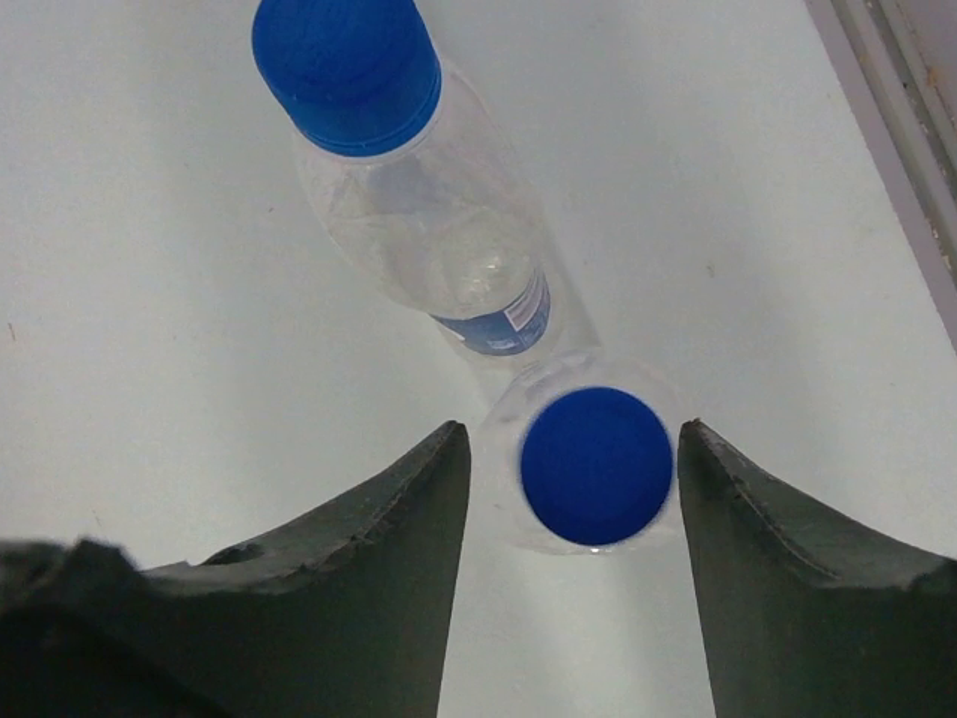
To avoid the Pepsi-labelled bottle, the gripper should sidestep right.
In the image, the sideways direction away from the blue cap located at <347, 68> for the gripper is right.
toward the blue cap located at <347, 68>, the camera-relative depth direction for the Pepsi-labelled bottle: closer
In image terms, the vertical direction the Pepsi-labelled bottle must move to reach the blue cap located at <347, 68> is up.
